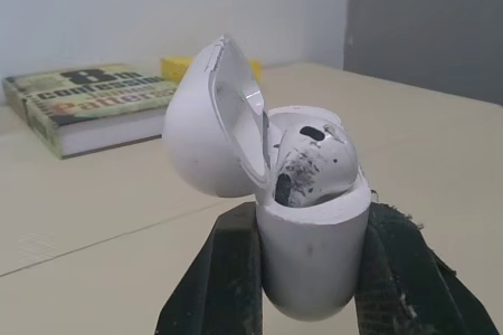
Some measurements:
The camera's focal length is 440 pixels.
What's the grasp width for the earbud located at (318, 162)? Around 0.014 m.
